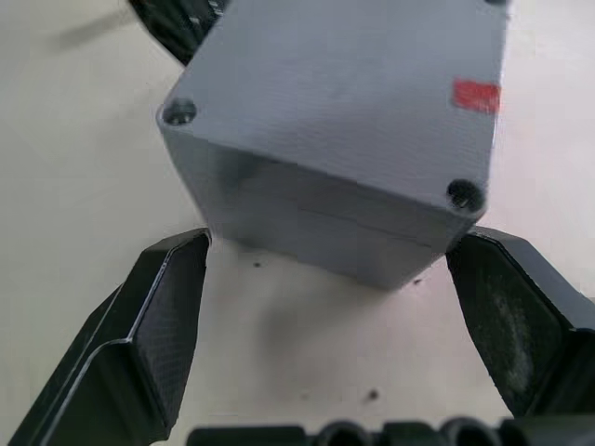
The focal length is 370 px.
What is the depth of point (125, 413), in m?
0.06
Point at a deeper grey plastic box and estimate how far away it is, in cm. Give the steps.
Location: (325, 144)
Endpoints: (159, 114), (490, 150)
Size in pixels = sqrt((490 - 159)**2 + (150 - 114)**2) = 333 px
Real size ~ 6.8 cm
Distance = focal length * real size / size in pixels = 370 * 6.8 / 333 = 7.6 cm
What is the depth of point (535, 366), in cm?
6.5
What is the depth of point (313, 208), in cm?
8.4
